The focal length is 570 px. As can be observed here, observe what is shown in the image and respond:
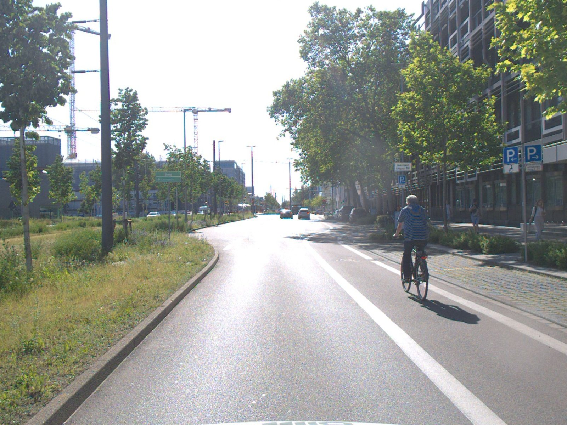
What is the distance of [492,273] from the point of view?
13455mm

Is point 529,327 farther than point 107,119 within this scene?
No

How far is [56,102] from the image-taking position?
10.4 m

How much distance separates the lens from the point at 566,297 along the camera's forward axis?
969cm

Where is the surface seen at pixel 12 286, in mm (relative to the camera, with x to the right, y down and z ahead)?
(-4604, 1195, 9684)

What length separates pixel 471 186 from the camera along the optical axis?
43.1 meters

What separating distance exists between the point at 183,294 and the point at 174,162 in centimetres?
3009

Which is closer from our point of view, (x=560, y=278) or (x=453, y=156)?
(x=560, y=278)

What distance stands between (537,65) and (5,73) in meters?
11.3

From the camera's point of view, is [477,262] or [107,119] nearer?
[477,262]

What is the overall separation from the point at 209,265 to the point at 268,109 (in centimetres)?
3404

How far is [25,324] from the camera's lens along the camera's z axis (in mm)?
7089

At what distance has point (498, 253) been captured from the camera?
1742 centimetres

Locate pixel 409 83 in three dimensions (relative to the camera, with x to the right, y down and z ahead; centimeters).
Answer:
(513, -502, 2338)

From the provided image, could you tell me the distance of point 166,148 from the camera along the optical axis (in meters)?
39.5

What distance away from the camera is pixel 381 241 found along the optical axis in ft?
89.1

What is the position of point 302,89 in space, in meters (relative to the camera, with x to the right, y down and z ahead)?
(1.43, -9.06, 44.26)

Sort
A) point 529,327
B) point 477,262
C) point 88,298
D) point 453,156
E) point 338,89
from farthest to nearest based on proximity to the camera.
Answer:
point 338,89, point 453,156, point 477,262, point 88,298, point 529,327

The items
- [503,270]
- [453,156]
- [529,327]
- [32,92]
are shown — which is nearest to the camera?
[529,327]

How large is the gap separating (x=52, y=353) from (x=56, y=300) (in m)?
3.56

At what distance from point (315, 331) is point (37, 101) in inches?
253

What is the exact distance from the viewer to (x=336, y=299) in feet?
32.6

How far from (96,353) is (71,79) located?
6178 mm
